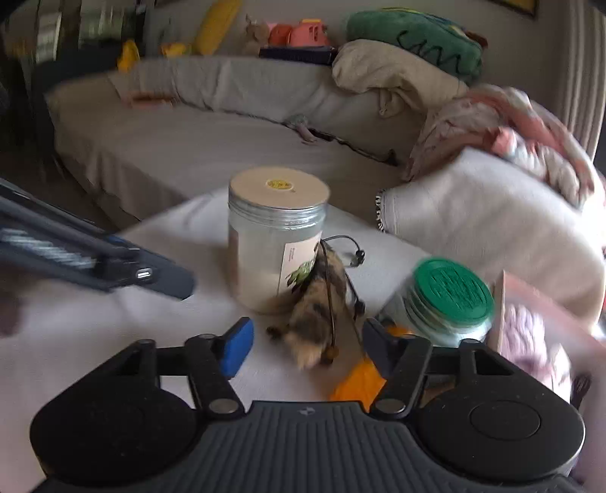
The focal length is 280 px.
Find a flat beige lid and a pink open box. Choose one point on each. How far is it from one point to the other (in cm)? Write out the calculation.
Flat beige lid: pixel (278, 193), depth: about 19.1 cm
Pink open box: pixel (545, 303), depth: about 20.1 cm
Difference in the image plane: about 26.9 cm
Depth difference = 20.1 - 19.1 = 1.0 cm
Total distance = sqrt(difference in the image plane^2 + depth difference^2) = sqrt(26.9^2 + 1.0^2) = 26.9 cm
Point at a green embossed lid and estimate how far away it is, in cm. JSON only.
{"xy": [450, 296], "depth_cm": 16.5}
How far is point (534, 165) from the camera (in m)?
0.33
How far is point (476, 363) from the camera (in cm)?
7.6
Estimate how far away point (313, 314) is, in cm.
19.4
